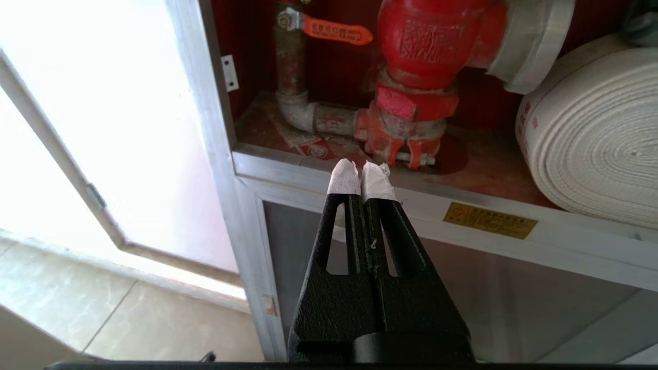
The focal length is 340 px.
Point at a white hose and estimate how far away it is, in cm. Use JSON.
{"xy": [588, 114], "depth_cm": 30.8}
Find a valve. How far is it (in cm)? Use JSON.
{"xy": [325, 30], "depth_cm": 32.9}
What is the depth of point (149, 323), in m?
1.224
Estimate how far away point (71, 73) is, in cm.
70.6
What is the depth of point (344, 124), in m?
0.429
